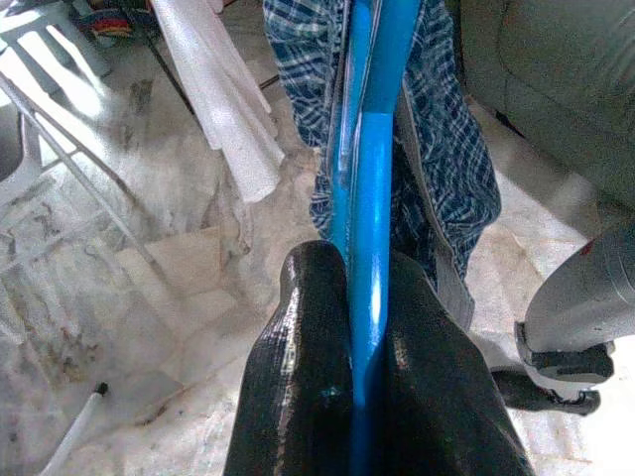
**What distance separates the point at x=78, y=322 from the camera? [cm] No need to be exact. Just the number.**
105

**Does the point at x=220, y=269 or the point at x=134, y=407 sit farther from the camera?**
point at x=220, y=269

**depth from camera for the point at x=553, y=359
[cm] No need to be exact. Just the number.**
45

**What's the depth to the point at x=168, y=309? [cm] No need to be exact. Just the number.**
102

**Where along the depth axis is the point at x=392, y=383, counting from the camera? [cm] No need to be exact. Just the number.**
6

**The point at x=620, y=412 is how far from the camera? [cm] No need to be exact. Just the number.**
72

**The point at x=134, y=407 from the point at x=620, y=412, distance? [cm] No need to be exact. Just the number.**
98

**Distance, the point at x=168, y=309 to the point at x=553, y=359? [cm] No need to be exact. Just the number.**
86

